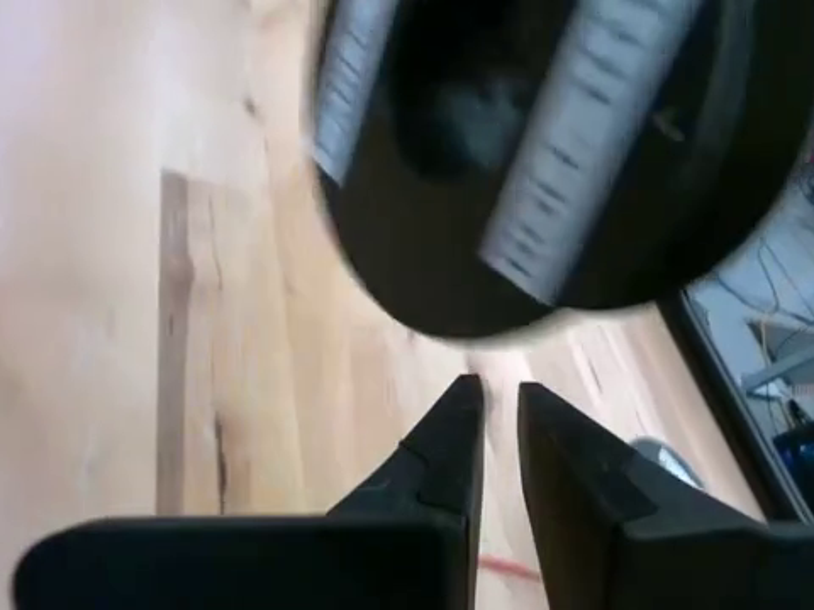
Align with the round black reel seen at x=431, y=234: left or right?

left

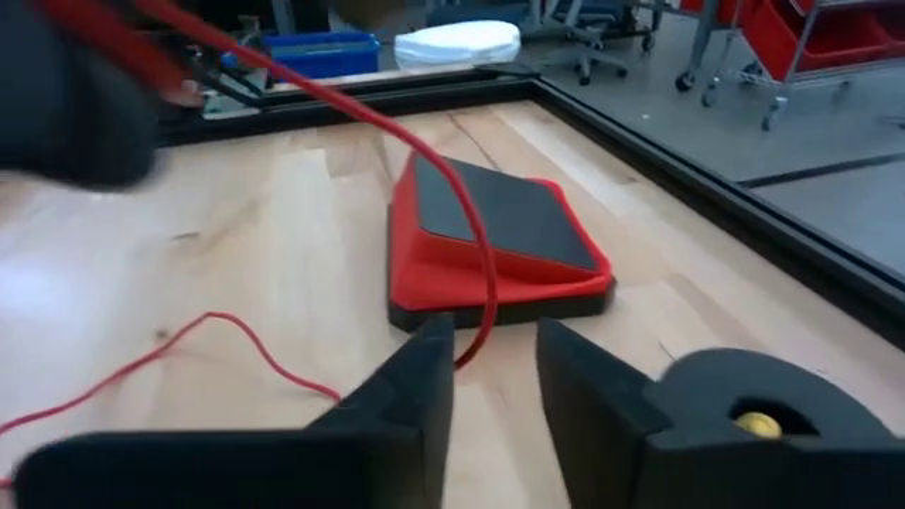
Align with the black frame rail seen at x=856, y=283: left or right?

right

